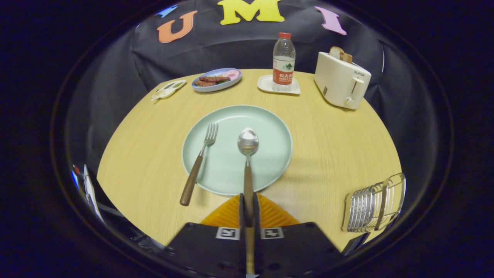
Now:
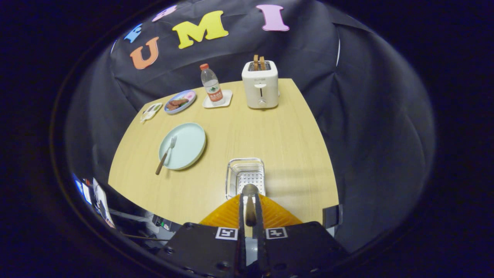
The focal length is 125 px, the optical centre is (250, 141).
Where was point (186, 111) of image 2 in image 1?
[228, 91]
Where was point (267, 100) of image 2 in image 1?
[355, 100]
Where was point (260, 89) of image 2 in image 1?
[354, 85]
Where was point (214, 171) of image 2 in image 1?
[313, 197]
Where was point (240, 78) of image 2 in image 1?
hidden
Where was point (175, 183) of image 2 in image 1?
hidden
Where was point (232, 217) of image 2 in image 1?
on the gripper
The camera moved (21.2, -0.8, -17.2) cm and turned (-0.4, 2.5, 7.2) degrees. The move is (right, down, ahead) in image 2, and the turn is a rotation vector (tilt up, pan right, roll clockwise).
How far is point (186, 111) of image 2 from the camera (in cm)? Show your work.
Match in image 1: (228, 91)
Lens distortion: too large to triangulate
Estimated depth: about 54.5 cm
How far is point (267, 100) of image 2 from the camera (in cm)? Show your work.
Match in image 1: (355, 100)
Lens distortion: too large to triangulate
Estimated depth: about 43.7 cm
